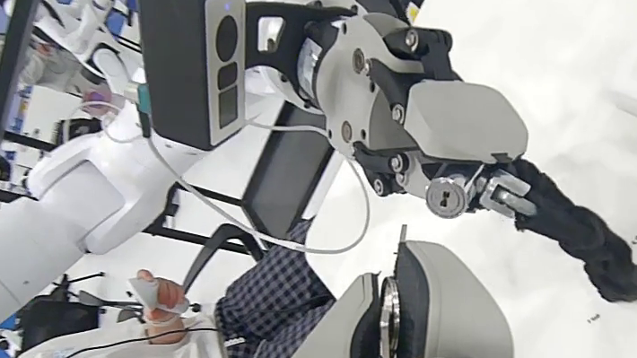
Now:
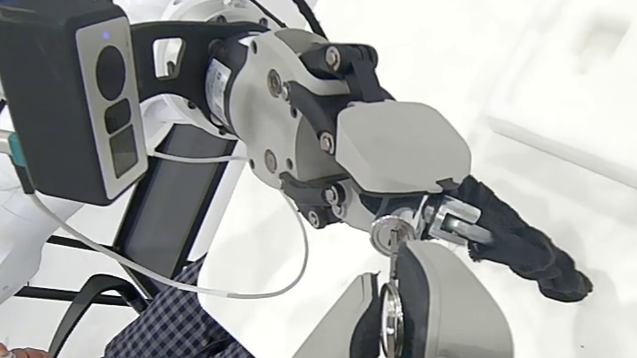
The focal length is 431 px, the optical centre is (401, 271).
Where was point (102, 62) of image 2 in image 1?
[222, 29]
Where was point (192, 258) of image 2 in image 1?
[306, 217]
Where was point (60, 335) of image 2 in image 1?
[192, 272]
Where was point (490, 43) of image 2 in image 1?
[623, 10]
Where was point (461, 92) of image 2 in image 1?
[584, 64]
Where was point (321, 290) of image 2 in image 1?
hidden
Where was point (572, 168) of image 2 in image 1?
out of view
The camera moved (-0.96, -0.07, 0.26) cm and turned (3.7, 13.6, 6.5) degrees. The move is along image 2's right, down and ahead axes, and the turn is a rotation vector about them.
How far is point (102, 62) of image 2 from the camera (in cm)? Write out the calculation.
In image 1: (222, 29)
Lens distortion: too large to triangulate
Depth by eye ≈ 14.7 cm
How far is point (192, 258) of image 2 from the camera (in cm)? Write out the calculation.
In image 1: (306, 217)
Lens distortion: small
With the camera's turn undone = (306, 217) rotated by (-3.7, -13.6, -6.5) degrees = (187, 260)
Parallax in x = 187 − 192 = -5 px, too small to triangulate
Depth by eye ≈ 112.3 cm
